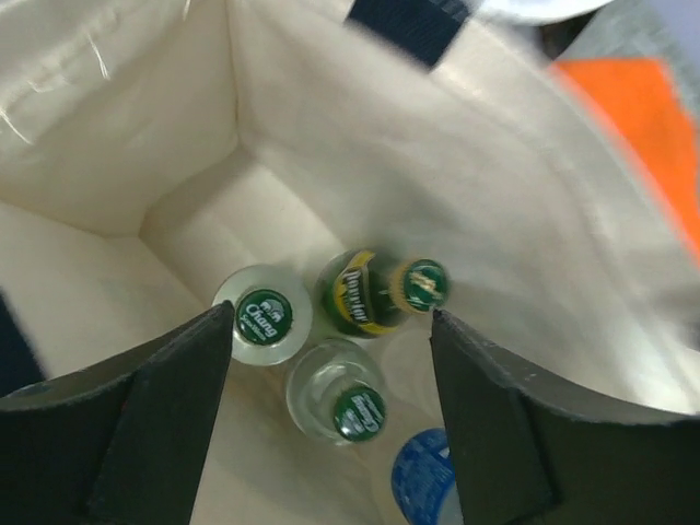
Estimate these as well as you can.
fingertips nearer the bag near (188, 141) or the Perrier ... Perrier
